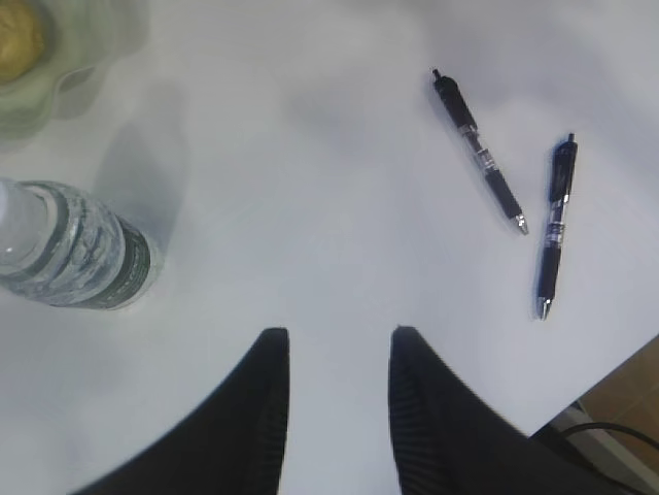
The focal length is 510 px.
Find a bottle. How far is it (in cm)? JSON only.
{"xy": [69, 253], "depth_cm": 24.2}
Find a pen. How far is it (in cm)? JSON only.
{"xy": [447, 88], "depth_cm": 40.3}
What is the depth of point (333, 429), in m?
0.356
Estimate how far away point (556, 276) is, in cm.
38.2
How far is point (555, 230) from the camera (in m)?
0.387
